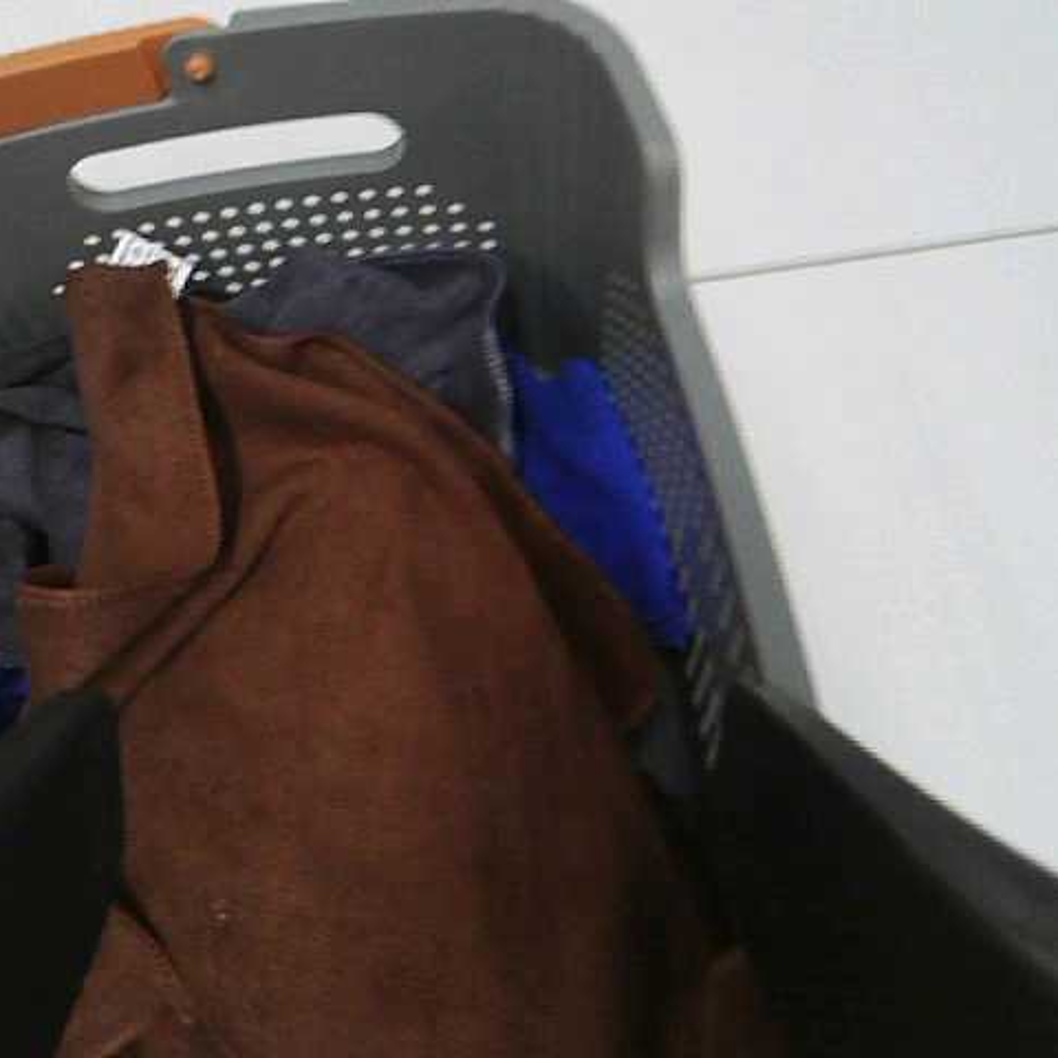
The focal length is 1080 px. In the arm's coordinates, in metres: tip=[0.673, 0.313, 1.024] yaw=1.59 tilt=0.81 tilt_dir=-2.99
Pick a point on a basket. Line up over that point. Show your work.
Basket: at (596, 199)
Where the gripper would land: (491, 906)
Gap right in the picture ~ 0.040 m
Gap up in the picture ~ 0.208 m
Picture right, in the arm's axes = (cos(yaw), sin(yaw)) = (cos(1.59), sin(1.59)) = (-0.019, 1.000)
Picture up, in the arm's axes = (-sin(yaw), cos(yaw)) = (-1.000, -0.019)
Move = gap right * picture right + gap up * picture up = 0.040 * (-0.019, 1.000) + 0.208 * (-1.000, -0.019) = (-0.209, 0.036) m
Target = tip + move = (0.673, 0.313) + (-0.209, 0.036) = (0.464, 0.349) m
Length of the move = sqrt((-0.209)**2 + 0.036**2) = 0.212 m
Already lined up (within 0.02 m)? 0.212 >= 0.02, so no
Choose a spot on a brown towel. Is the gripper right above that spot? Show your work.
Brown towel: at (355, 730)
Where the gripper would land: (491, 906)
Gap right in the picture ~ -0.039 m
Gap up in the picture ~ 0.050 m
Picture right, in the arm's axes = (cos(yaw), sin(yaw)) = (cos(1.59), sin(1.59)) = (-0.019, 1.000)
Picture up, in the arm's axes = (-sin(yaw), cos(yaw)) = (-1.000, -0.019)
Move = gap right * picture right + gap up * picture up = -0.039 * (-0.019, 1.000) + 0.050 * (-1.000, -0.019) = (-0.049, -0.040) m
Target = tip + move = (0.673, 0.313) + (-0.049, -0.040) = (0.624, 0.273) m
Length of the move = sqrt((-0.049)**2 + (-0.040)**2) = 0.063 m
Lined up (within 0.02 m)? 0.063 >= 0.02, so no
